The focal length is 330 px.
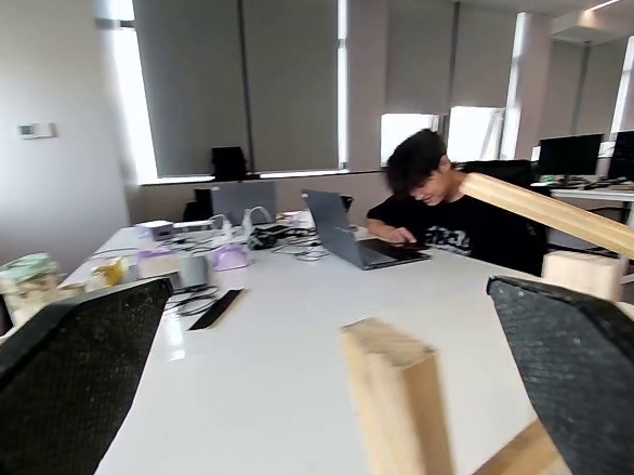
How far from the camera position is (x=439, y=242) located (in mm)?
1105

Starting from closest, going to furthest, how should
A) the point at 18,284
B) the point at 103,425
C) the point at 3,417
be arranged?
the point at 3,417
the point at 103,425
the point at 18,284

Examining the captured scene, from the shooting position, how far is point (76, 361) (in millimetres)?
59

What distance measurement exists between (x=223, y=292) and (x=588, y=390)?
0.805 m

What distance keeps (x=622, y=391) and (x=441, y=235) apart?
3.657ft

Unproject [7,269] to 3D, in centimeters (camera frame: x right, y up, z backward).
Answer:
(-57.3, -6.1, -60.4)

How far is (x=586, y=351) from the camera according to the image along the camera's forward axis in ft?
0.192

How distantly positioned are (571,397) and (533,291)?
0.076ft

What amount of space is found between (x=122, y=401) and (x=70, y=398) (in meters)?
0.019

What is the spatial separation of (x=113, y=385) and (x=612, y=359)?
9.6cm

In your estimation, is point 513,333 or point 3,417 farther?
point 513,333

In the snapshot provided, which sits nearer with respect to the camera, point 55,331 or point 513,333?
point 55,331

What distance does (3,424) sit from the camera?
0.142ft

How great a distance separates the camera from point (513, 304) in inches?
3.21

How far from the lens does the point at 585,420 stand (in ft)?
0.191

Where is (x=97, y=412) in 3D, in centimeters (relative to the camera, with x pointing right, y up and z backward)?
(-4.4, -3.5, -6.3)

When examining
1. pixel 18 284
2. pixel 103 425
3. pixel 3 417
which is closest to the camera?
pixel 3 417

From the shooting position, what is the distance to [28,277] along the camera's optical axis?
1.921 feet

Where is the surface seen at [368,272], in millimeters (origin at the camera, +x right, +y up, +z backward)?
(144, -98, -907)

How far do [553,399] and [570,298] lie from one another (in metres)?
0.022

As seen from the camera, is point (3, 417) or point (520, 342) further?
point (520, 342)

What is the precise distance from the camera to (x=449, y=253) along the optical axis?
1038 millimetres

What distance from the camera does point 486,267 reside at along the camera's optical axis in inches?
35.56
